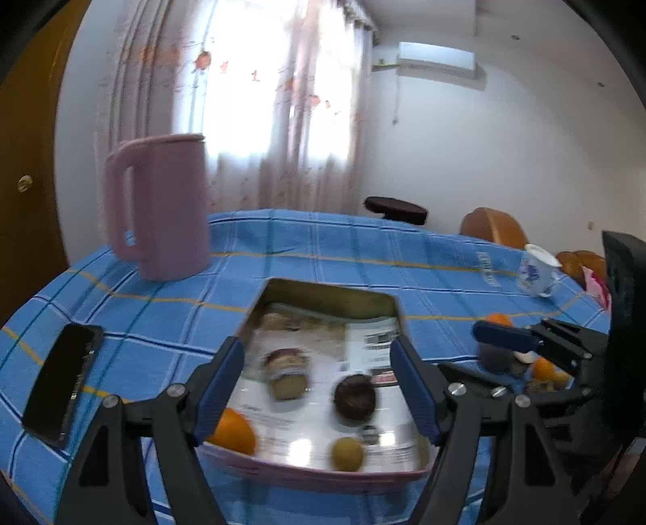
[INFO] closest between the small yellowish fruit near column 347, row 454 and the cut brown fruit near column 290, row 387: The small yellowish fruit.
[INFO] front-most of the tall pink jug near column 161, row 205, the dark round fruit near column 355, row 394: The dark round fruit.
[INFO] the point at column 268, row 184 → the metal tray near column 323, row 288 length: 1273 mm.
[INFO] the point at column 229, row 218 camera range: 457 mm.
